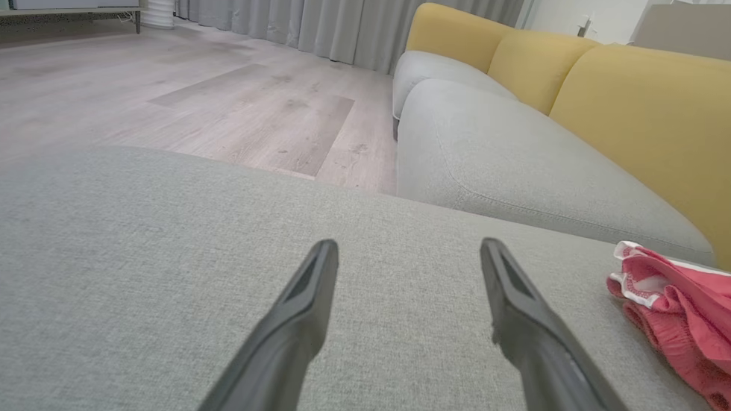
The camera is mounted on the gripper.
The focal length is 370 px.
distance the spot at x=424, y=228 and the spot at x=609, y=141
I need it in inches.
About 41.2 in
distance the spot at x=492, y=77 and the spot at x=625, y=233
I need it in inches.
About 83.8 in
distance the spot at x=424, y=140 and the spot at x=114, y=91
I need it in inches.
About 53.1 in
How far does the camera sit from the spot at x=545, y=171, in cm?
About 65.2 cm
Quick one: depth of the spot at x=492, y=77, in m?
About 2.435 m
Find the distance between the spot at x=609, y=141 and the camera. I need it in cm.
About 107.4 cm
